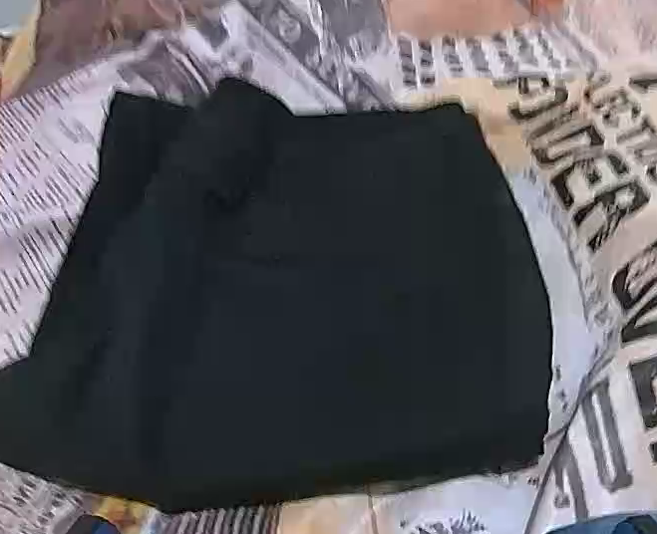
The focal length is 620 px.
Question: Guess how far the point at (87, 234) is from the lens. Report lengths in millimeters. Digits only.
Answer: 309

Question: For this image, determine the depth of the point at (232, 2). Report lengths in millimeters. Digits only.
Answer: 425

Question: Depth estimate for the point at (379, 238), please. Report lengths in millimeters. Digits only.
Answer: 299

